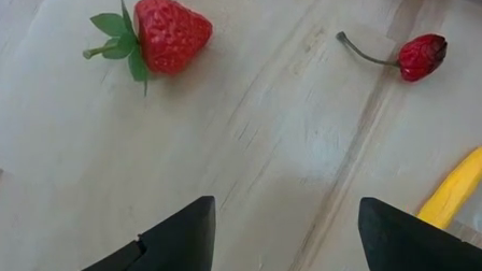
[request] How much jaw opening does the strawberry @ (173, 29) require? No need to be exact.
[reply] 3 centimetres.
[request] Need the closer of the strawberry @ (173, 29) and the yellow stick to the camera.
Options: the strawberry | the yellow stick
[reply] the strawberry
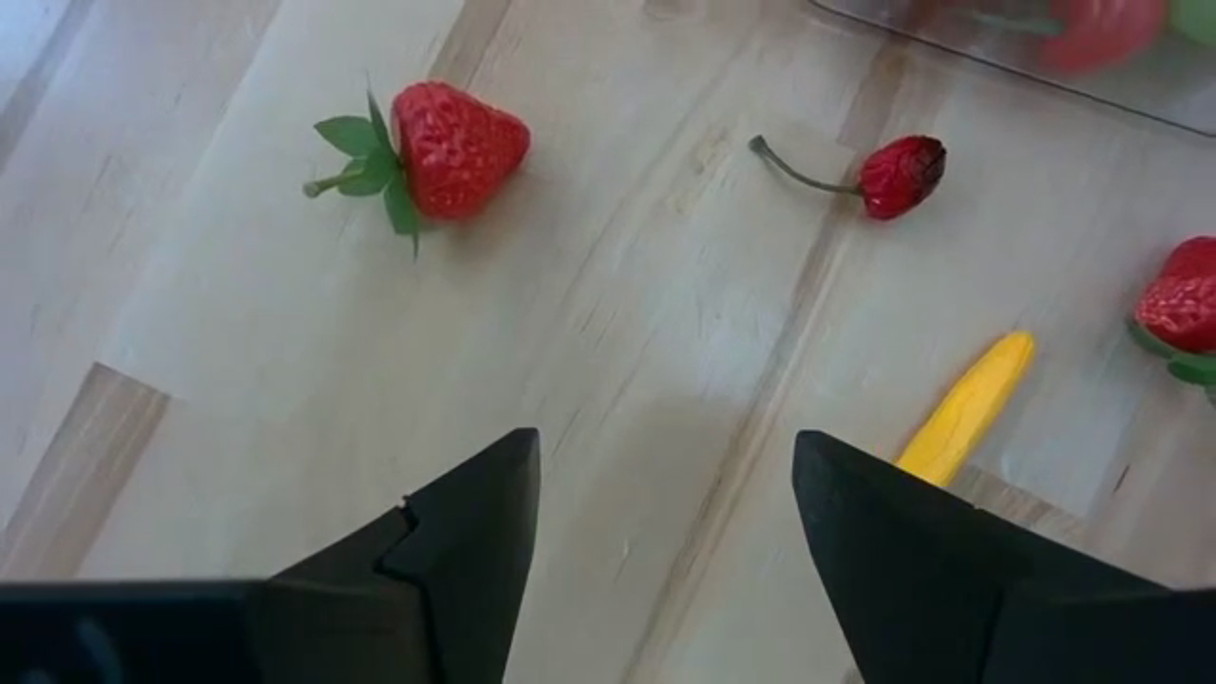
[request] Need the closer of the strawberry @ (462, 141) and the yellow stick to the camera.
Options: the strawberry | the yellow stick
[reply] the strawberry
